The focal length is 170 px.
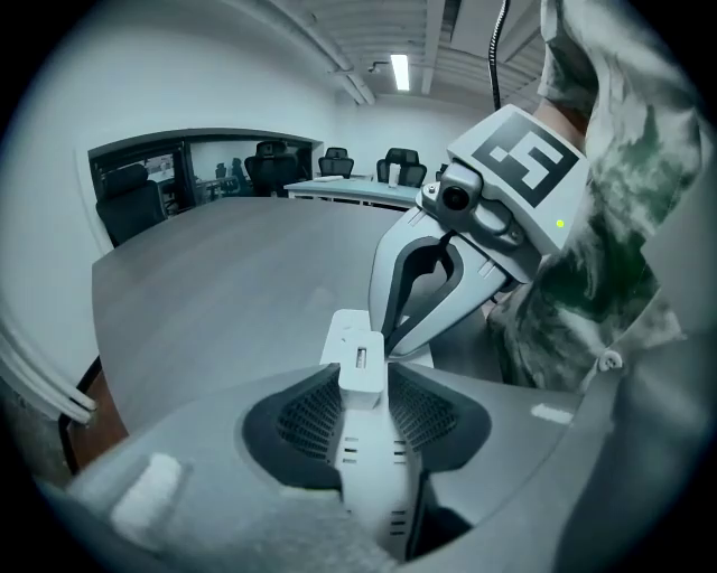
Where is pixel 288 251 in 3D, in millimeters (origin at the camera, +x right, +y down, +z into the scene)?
(-124, -55, 276)

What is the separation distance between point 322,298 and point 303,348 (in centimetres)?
6.8

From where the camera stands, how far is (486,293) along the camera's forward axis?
0.309 feet

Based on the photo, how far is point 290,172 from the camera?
1362 mm

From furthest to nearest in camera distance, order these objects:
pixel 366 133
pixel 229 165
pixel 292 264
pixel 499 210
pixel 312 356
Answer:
pixel 366 133 → pixel 229 165 → pixel 292 264 → pixel 312 356 → pixel 499 210

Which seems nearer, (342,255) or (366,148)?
(342,255)

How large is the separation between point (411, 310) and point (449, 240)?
4.00 inches

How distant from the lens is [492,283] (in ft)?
0.308

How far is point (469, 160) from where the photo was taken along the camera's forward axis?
0.080 metres

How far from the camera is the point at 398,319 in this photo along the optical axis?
126 mm

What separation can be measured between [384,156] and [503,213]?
391.9 centimetres

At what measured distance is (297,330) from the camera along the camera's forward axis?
0.525ft

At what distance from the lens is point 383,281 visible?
0.120 metres

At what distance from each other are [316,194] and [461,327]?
45.80 inches

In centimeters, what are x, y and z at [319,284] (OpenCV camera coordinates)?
(-5.3, 0.2, 21.7)

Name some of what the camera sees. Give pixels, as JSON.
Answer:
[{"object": "strip", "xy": [350, 327]}, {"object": "small white charger", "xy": [361, 359]}]

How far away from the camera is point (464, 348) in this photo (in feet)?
0.517

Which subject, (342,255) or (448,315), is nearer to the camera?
(448,315)
